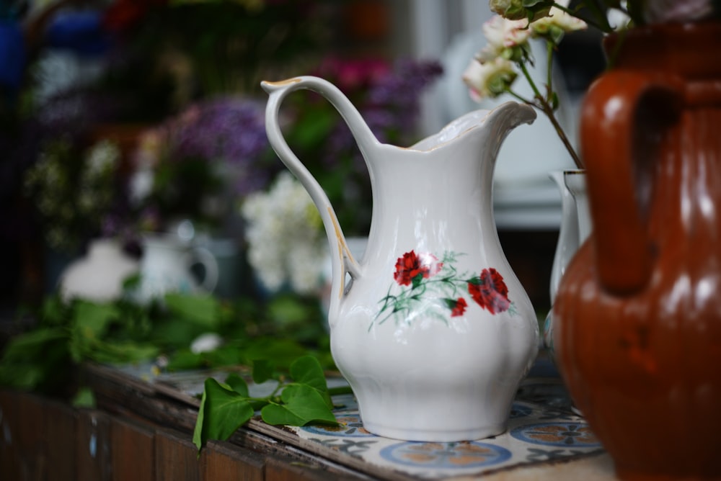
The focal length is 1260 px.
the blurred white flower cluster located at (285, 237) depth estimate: 146.0 cm
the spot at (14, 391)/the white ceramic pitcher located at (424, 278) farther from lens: the spot at (14, 391)
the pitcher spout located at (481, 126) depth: 80.1 cm
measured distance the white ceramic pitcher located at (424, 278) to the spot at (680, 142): 19.1 cm
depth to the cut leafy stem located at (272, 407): 81.6 cm
